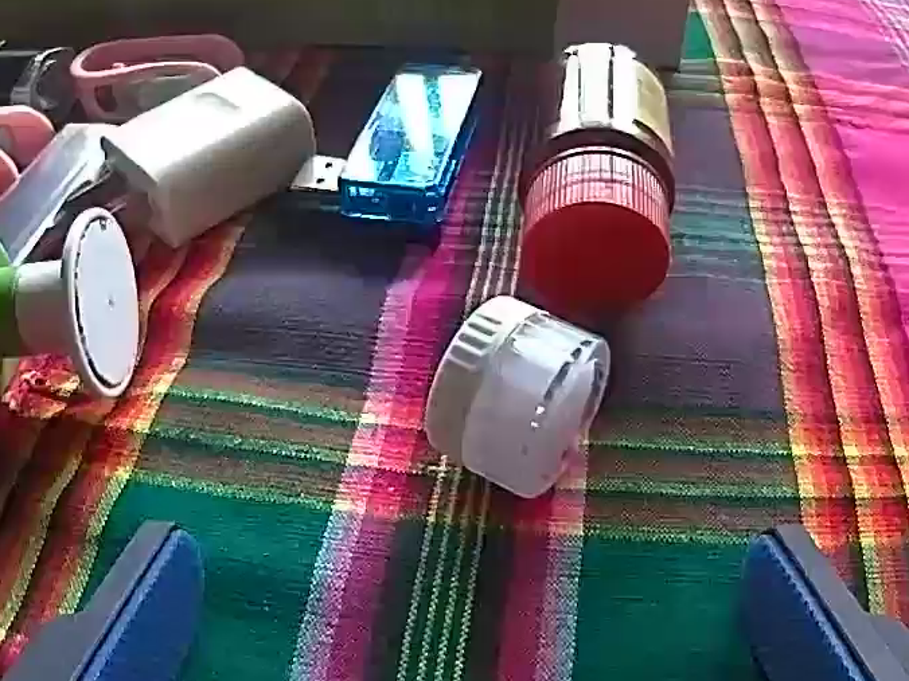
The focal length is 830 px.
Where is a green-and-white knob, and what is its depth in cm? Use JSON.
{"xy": [42, 306], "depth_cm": 12.8}
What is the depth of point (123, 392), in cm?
14.5
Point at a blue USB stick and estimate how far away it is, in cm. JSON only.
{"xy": [412, 145], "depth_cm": 17.6}
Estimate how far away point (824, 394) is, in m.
0.145
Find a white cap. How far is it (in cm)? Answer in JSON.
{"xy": [519, 394], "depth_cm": 11.6}
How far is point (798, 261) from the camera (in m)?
0.170
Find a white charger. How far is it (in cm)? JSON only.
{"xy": [210, 152], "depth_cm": 16.7}
